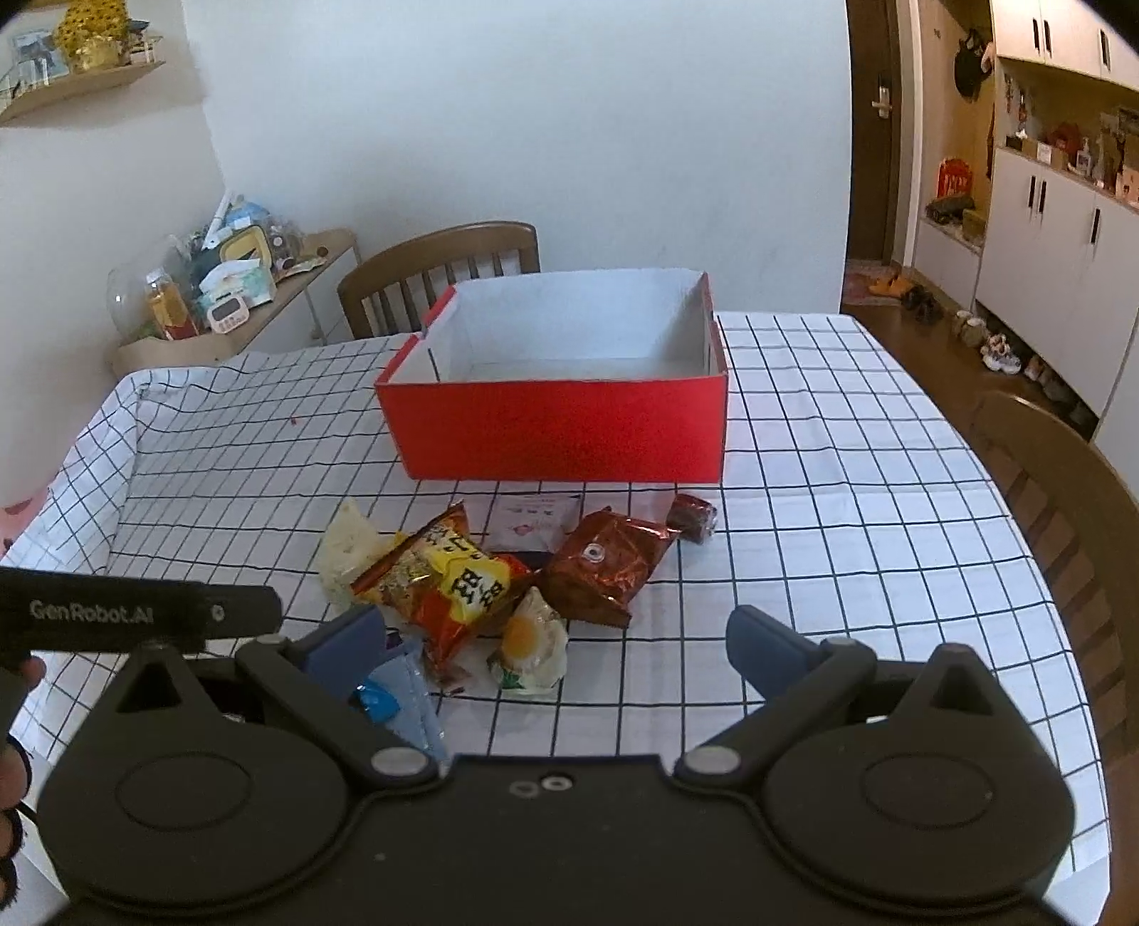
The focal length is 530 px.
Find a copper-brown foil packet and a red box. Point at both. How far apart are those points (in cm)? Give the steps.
Copper-brown foil packet: pixel (606, 560), depth ≈ 33.0 cm
Red box: pixel (638, 342), depth ≈ 57.1 cm
Offset in the image plane ≈ 21.5 cm
Depth offset = 57.1 − 33.0 = 24.1 cm
Straight-line distance = √(offset in the image plane² + depth offset²) = √(21.5² + 24.1²) = 32.3 cm
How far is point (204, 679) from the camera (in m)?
0.072
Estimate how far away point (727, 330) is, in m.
0.623
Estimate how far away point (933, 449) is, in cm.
42.3
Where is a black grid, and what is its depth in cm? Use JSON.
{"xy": [863, 522], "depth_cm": 37.6}
